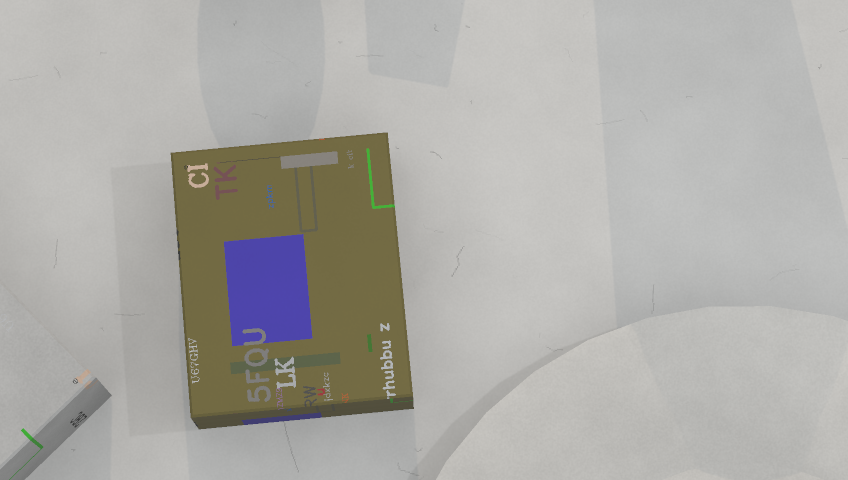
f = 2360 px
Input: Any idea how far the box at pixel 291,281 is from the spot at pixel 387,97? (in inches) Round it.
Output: 3 inches
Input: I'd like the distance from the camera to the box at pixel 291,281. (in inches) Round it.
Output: 30 inches
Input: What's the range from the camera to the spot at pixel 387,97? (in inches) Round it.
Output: 32 inches
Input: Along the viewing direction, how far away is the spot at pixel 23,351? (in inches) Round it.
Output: 29 inches
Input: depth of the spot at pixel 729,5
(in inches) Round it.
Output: 32 inches
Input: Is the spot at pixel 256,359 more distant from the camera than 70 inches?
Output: no
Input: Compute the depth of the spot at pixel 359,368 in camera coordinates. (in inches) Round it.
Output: 30 inches
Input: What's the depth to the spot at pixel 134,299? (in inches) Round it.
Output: 31 inches
